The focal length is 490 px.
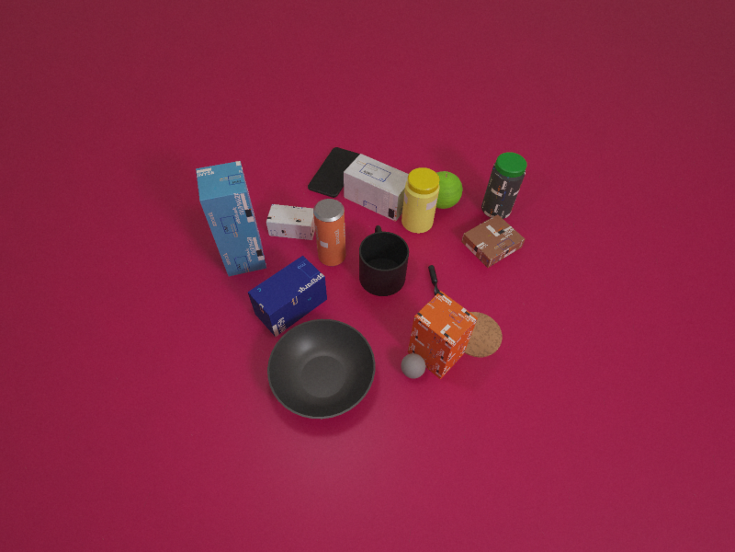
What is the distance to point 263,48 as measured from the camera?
4.421 ft

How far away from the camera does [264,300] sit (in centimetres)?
79.0

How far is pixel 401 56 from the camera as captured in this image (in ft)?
4.38

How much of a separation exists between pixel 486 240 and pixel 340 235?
0.934ft

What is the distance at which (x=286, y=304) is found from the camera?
2.592 ft

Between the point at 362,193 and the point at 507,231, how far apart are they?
0.29 m

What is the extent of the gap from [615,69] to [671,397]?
93.9 cm

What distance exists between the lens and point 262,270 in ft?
3.00

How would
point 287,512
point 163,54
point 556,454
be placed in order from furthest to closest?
point 163,54
point 556,454
point 287,512

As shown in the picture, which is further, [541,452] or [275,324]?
[275,324]

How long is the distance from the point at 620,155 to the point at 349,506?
0.95 m

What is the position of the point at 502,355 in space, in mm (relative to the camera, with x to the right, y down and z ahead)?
(227, 134, 821)

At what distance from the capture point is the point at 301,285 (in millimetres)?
808

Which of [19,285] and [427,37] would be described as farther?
[427,37]

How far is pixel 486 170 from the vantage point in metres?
1.08

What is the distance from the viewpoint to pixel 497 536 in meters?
0.66

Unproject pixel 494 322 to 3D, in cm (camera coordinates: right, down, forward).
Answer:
(22.3, 8.1, 85.3)
